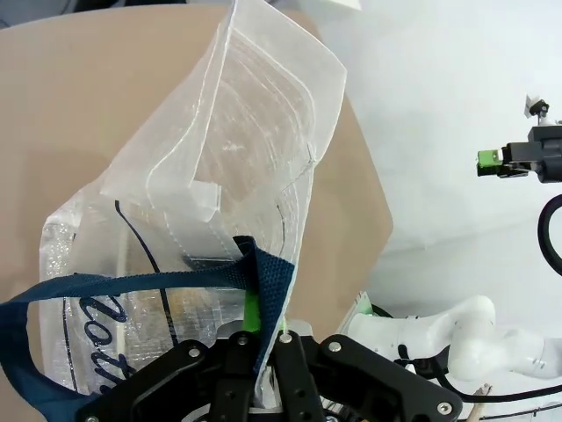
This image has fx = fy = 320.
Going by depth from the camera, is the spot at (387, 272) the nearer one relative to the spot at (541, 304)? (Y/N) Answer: N
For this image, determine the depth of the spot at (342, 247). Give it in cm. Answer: 58.2 centimeters
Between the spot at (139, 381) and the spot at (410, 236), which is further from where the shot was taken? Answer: the spot at (410, 236)
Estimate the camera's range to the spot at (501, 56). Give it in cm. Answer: 72.5 centimeters
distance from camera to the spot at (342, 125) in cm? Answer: 67.5 centimeters
